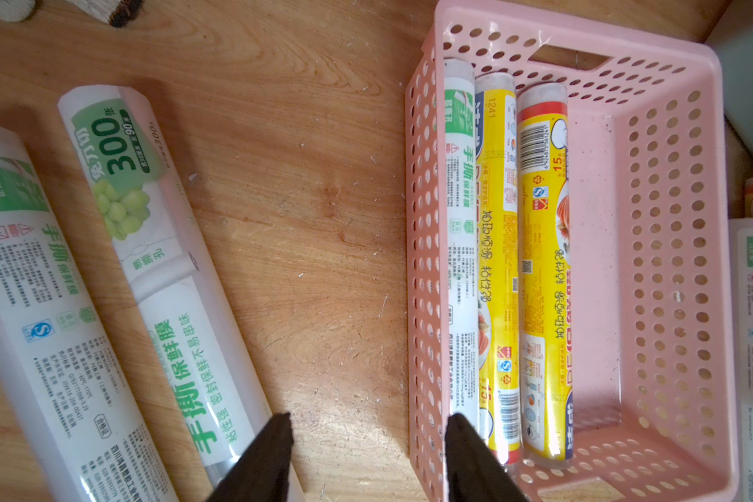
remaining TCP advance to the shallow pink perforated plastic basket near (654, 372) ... 147mm.
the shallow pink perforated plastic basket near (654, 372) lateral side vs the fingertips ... Right.
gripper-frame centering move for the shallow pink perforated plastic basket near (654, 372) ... 280mm to the right, then 133mm down.
